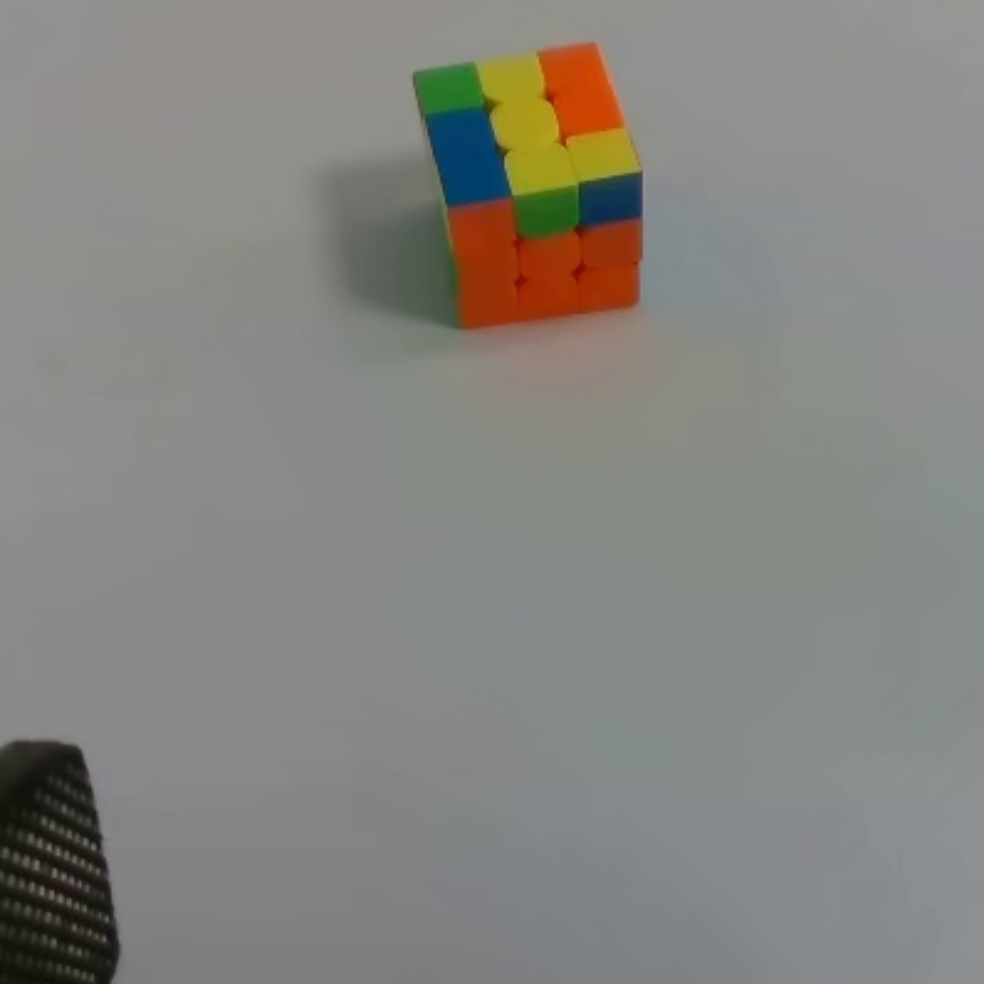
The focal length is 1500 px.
Find the true width of the cube at [535, 166]. In inches, please. Tell me briefly.
Answer:
Edge to edge, the cube at [535, 166] spans 2.2 inches.
Say the depth of the cube at [535, 166]. In inches, please. Tell me briefly.
Answer:
Along the camera's viewing axis, the cube at [535, 166] is 16.5 inches out.
